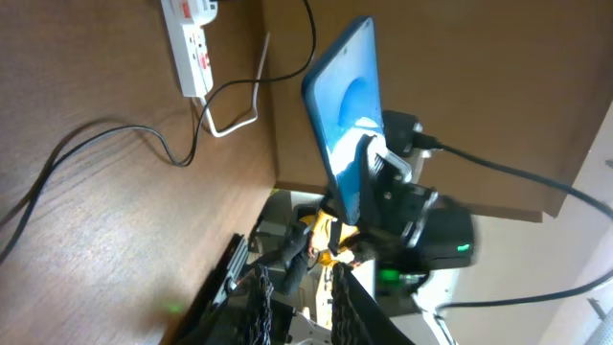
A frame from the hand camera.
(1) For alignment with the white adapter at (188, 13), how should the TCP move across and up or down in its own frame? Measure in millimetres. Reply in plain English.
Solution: 152 mm to the left and 81 mm up in the gripper's own frame.
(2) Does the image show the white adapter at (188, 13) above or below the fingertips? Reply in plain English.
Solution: The white adapter at (188, 13) appears above the fingertips in the image.
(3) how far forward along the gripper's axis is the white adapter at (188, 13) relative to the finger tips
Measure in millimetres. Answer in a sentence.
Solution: The white adapter at (188, 13) is 373 mm ahead.
